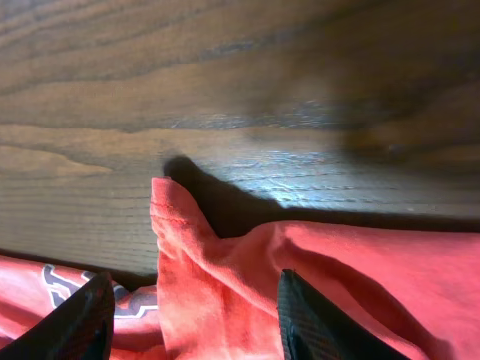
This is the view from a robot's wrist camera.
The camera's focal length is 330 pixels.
Prompt: After a 2.9 cm push forward along its pointing axis, is the end effector still shy of the coral-red garment at <422, 285>?
A. Yes
B. No
Response: B.

Prompt: In which direction and by how much should the end effector translate sideways to align with the coral-red garment at <422, 285>?
A. right 8 cm
B. left 8 cm
Response: A.

